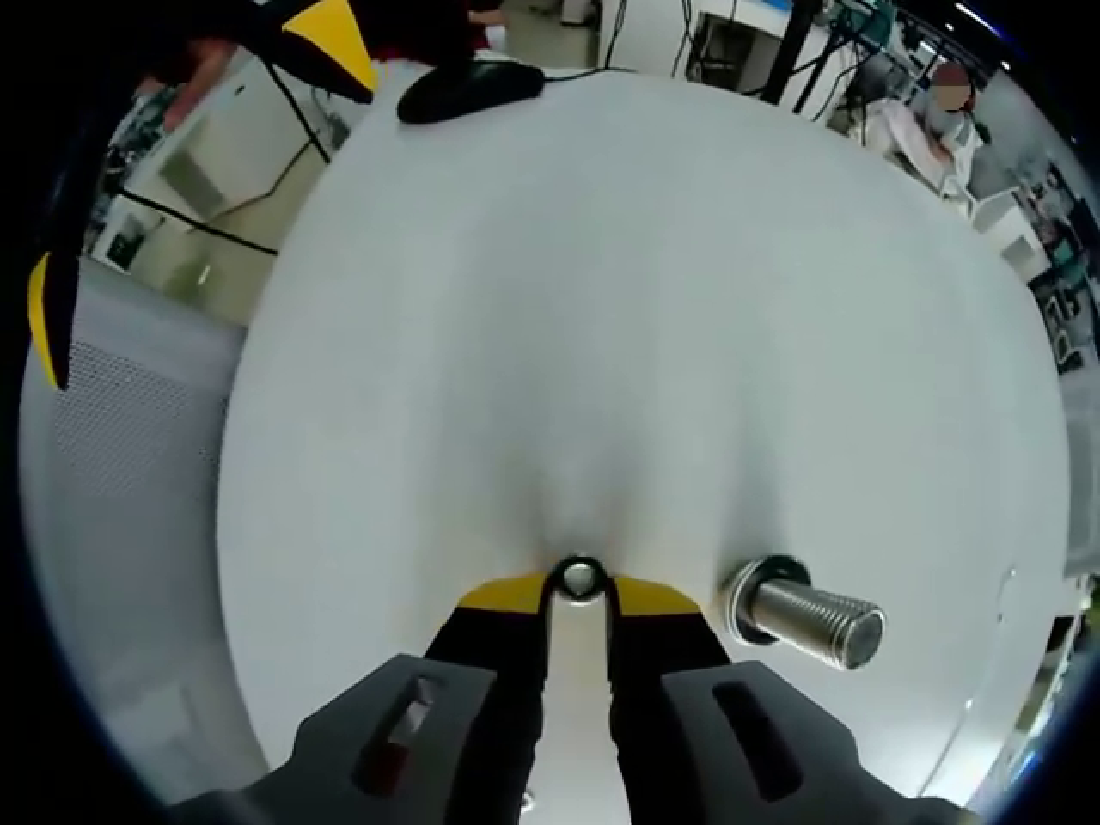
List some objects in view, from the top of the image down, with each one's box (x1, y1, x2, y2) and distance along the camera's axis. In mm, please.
1. metal bolt: [550, 555, 608, 605]; 121 mm
2. metal bolt: [725, 557, 885, 670]; 93 mm

